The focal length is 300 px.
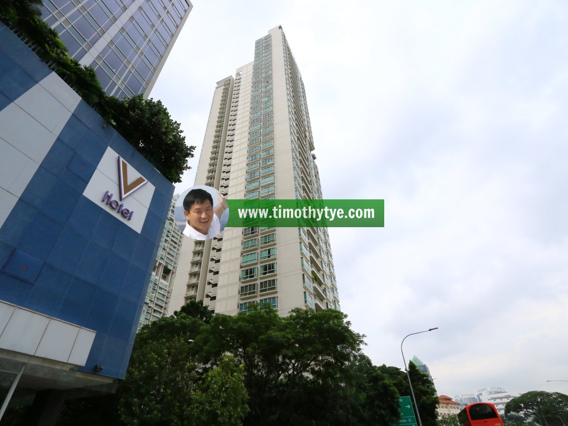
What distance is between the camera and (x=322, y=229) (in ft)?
186

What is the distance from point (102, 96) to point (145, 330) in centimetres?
1994

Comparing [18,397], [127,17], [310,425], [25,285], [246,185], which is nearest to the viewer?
[25,285]

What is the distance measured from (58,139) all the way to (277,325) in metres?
17.2

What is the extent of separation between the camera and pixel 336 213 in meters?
31.2

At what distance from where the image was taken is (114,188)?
50.2 ft

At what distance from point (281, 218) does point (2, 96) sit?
33.4m

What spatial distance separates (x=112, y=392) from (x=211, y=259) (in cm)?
3263

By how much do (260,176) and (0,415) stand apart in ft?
138

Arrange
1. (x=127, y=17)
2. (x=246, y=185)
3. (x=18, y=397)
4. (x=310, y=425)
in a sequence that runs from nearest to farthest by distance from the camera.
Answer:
(x=18, y=397) < (x=310, y=425) < (x=127, y=17) < (x=246, y=185)

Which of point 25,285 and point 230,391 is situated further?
point 230,391

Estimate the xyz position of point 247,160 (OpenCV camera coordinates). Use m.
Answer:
(-6.50, -9.36, 53.92)

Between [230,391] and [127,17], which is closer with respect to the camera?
[230,391]

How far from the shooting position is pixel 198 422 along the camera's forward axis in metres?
13.1

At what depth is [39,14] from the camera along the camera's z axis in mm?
13480

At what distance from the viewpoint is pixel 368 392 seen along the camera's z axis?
27283 millimetres

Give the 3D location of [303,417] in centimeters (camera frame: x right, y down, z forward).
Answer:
(136, 1448, 2140)

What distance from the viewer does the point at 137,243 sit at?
634 inches

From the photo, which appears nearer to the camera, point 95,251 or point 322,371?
point 95,251

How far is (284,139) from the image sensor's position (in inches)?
2068

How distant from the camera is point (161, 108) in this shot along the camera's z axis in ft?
57.6

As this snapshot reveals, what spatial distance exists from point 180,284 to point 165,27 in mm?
34652

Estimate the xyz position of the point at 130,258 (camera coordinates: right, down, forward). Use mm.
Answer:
(-7999, 2365, 15522)
